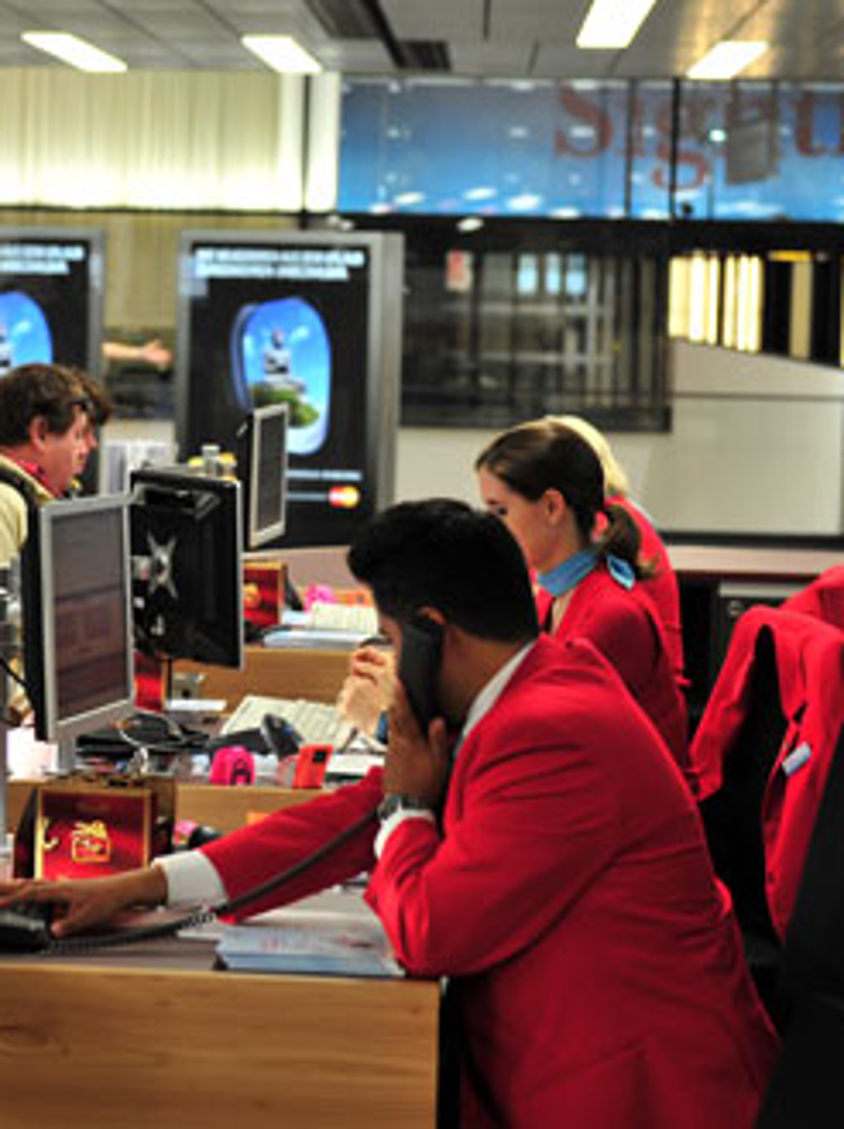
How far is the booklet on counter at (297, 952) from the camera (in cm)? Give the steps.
Edge pixels: (214, 947), (391, 956)
Actual span ≈ 23.0 cm
Span in the image = √((391 − 214)² + (956 − 947)²) = 177 px
Focal length ≈ 2360 px
Depth = focal length × actual span / span in the image = 2360 × 23.0 / 177 = 306.7 cm
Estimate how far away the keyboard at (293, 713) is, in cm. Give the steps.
Edge pixels: (224, 718), (349, 731)
Actual span ≈ 27.5 cm
Span in the image = √((349 − 224)² + (731 − 718)²) = 126 px
Depth = focal length × actual span / span in the image = 2360 × 27.5 / 126 = 515.1 cm
